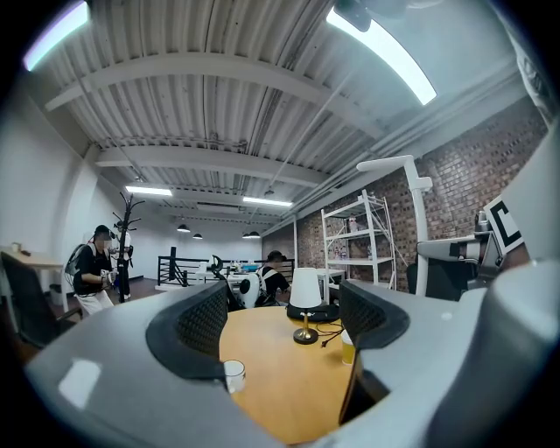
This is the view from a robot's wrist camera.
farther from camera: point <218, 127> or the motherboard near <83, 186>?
No motherboard in view

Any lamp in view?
Yes

